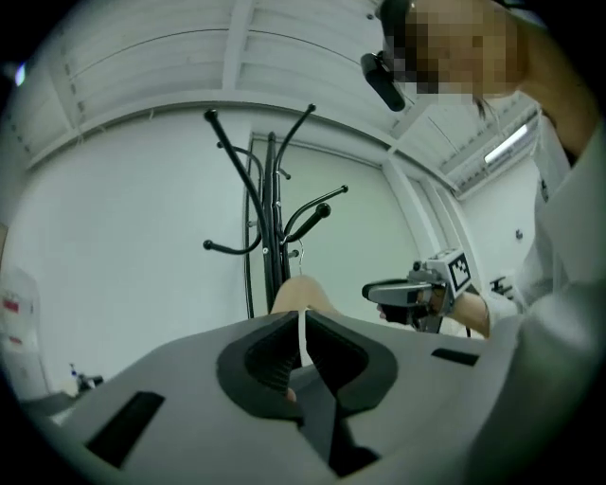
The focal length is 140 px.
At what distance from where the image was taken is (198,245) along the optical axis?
0.53 meters

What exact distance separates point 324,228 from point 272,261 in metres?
0.74

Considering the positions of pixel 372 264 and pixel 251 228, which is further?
pixel 372 264

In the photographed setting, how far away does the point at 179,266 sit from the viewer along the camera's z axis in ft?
1.53

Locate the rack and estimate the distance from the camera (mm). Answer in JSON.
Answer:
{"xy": [270, 219], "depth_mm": 269}

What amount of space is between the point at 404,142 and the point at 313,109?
6.688ft

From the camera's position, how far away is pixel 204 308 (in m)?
0.45

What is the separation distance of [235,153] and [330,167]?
1230mm

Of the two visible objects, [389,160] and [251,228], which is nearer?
[251,228]

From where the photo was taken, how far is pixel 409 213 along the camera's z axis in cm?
129.5

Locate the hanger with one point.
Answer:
(301, 293)

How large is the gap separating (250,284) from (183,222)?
17.01 inches

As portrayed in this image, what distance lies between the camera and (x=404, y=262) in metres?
1.08

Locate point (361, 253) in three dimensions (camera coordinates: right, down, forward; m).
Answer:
(0.411, 0.078, 0.958)

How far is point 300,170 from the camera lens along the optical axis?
3.546ft

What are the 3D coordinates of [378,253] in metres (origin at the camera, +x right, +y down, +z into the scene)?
(0.577, 0.085, 1.013)

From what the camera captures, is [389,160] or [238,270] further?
[389,160]

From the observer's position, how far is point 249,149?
0.99 m

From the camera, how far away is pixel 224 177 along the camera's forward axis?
2.251 feet
